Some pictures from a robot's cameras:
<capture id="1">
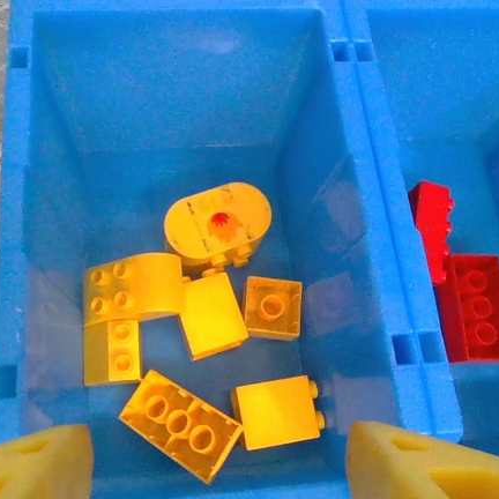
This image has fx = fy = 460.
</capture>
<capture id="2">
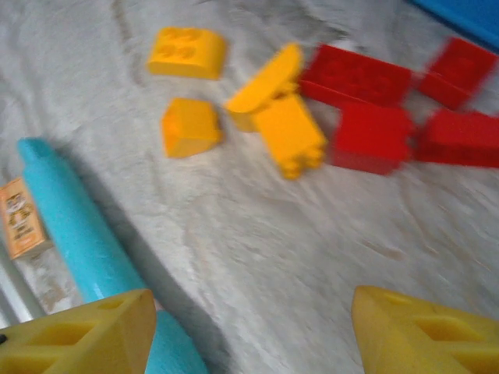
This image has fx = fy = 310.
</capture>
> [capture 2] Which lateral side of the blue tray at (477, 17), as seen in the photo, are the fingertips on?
left
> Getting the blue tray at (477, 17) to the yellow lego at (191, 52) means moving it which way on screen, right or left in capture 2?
left
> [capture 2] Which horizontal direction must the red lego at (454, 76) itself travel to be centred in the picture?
left
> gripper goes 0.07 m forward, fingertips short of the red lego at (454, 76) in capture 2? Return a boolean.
true
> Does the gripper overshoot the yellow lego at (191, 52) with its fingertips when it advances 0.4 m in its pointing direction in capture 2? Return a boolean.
true
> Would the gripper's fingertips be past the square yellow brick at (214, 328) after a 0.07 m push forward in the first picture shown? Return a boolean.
false
